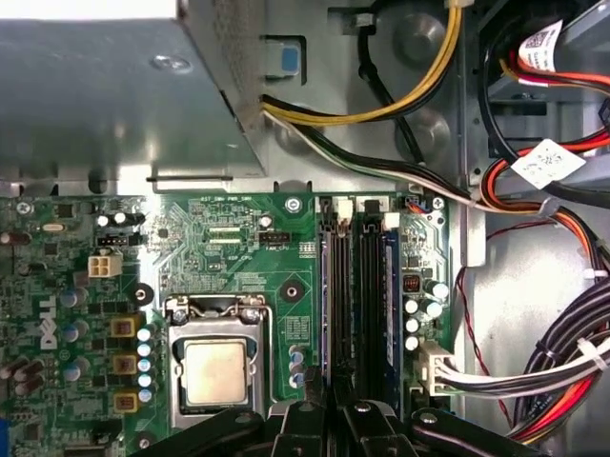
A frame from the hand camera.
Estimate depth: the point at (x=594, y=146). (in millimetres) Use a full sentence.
From the viewpoint of this photo, the point at (x=594, y=146) is 129 mm away.

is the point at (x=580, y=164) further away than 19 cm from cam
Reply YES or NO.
NO

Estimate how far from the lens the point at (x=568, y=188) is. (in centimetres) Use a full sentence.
Along the camera's viewing axis, the point at (x=568, y=188) is 12.7 cm out.

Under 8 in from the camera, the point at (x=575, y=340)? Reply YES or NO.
YES

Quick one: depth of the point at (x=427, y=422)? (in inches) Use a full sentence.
The z-distance from the camera to the point at (x=427, y=422) is 3.9 in.

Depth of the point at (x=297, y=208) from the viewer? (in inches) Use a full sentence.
Seen from the camera, the point at (x=297, y=208) lies at a depth of 7.4 in.

